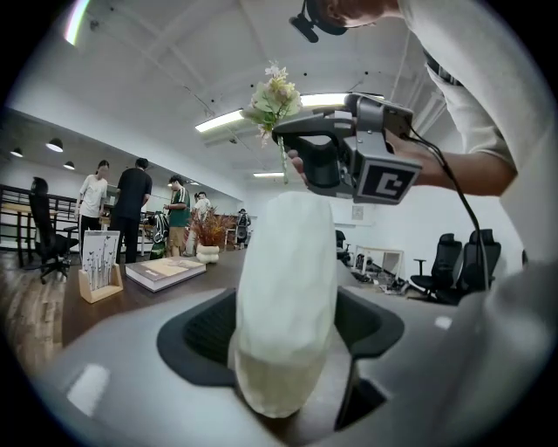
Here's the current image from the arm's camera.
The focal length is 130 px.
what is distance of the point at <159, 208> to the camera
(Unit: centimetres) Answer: 359.3 cm.
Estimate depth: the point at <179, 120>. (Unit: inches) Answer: 94.2 in, roughly.
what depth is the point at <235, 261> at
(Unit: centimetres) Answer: 67.1 cm or so.
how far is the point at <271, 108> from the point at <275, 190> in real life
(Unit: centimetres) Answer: I'd say 547.5 cm.
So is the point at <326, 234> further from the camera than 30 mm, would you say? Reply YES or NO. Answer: YES
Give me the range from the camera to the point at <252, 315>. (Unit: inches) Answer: It's about 2.4 in away.
